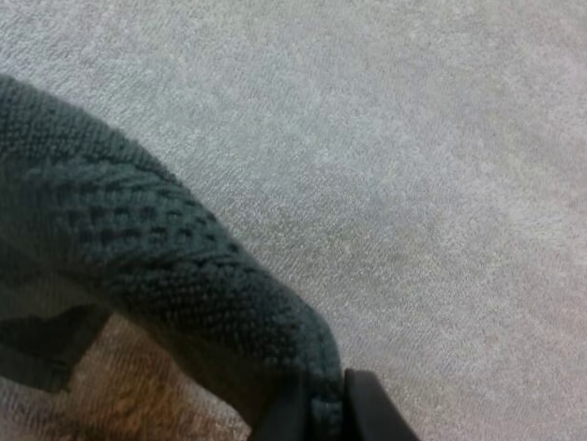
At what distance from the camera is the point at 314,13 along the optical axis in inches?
13.02

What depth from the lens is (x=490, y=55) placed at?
0.371 meters

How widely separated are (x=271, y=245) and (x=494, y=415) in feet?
0.526

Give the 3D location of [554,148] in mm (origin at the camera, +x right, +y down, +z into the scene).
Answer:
(170, -47, 374)

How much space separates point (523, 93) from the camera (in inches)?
14.74

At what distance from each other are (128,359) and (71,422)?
0.034 meters

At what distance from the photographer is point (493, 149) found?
357mm

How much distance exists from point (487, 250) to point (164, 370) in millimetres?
198

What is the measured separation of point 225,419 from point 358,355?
77mm

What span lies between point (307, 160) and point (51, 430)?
178 mm

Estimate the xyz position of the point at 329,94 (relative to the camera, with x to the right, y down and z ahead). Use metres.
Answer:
(0.020, -0.071, 0.324)

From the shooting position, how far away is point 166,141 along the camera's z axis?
28.6 centimetres

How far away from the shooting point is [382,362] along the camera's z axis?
304mm

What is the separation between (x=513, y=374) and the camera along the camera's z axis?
332 millimetres

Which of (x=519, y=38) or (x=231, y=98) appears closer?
(x=231, y=98)

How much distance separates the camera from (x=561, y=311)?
1.154 feet

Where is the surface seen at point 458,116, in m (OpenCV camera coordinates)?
(0.101, -0.064, 0.353)

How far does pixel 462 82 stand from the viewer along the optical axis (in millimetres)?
359

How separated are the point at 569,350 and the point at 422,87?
0.601 ft

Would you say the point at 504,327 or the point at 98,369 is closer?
the point at 98,369

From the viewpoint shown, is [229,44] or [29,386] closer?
[29,386]
